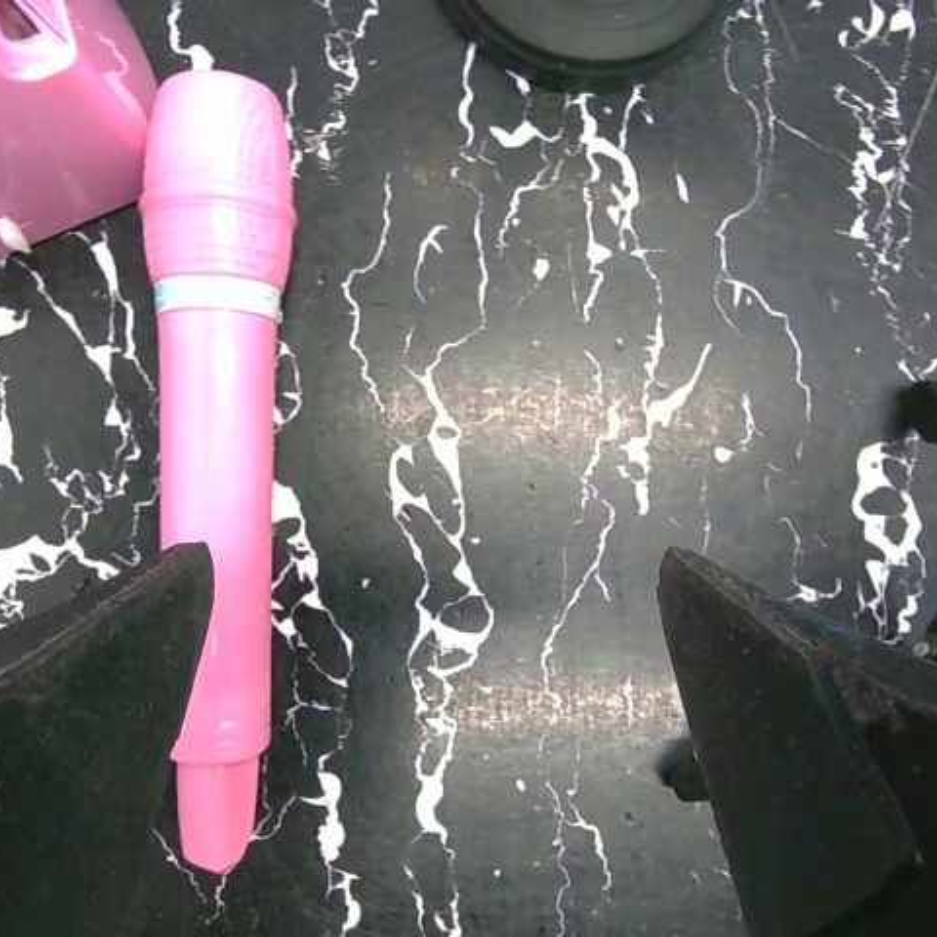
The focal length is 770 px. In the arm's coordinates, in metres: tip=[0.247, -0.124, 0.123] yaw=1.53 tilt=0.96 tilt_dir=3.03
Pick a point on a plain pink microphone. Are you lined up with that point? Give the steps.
Plain pink microphone: at (217, 190)
Where the gripper would land if lowered straight down: (402, 554)
Gap right in the picture ≈ -0.056 m
Gap up in the picture ≈ 0.103 m
Picture right, in the arm's axes = (cos(yaw), sin(yaw)) = (cos(1.53), sin(1.53)) = (0.041, 0.999)
Picture up, in the arm's axes = (-sin(yaw), cos(yaw)) = (-0.999, 0.041)
Move = gap right × picture right + gap up × picture up = -0.056 × (0.041, 0.999) + 0.103 × (-0.999, 0.041) = (-0.105, -0.052) m
Goal = tip + move = (0.247, -0.124) + (-0.105, -0.052) = (0.142, -0.176) m
Distance to move = √((-0.105)² + (-0.052)²) = 0.117 m
Lined up (within 0.02 m)? 0.117 ≥ 0.02, so no
